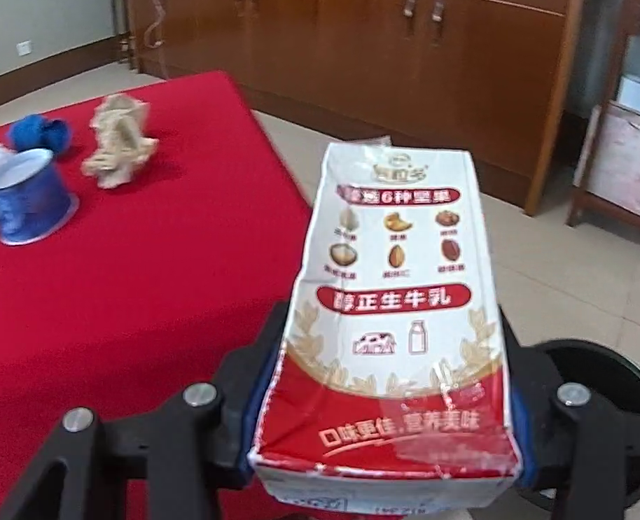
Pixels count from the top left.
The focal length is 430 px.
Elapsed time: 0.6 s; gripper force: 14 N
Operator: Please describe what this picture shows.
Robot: A black gripper holds a red and white carton with Chinese text, next to a table covered in red cloth, with a brown wooden cabinet in the background.
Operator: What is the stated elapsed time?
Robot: The stated elapsed time is 0.6 s.
Operator: At what distance from the camera does the blue cup seen at (32, 198) appear?
Robot: I'd estimate 29.8 centimetres.
Operator: distance the beige crumpled paper seen at (120, 141) and the black trash bin seen at (620, 378)
Robot: Best guess: 64.2 centimetres.
Operator: Which is the more faraway one, the beige crumpled paper seen at (120, 141) or the black trash bin seen at (620, 378)?
Robot: That would be the black trash bin.
Operator: camera-to-red cloth seen at (67, 287) minus camera-to-milk carton seen at (396, 322)?
Robot: 17.2 centimetres more distance.
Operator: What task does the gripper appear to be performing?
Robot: The gripper appears to be holding a carton beside the table, near a dark round bin.
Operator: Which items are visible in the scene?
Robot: Carton, gripper, red cloth, blue cup, crumpled items, wooden cabinet, dark bin.
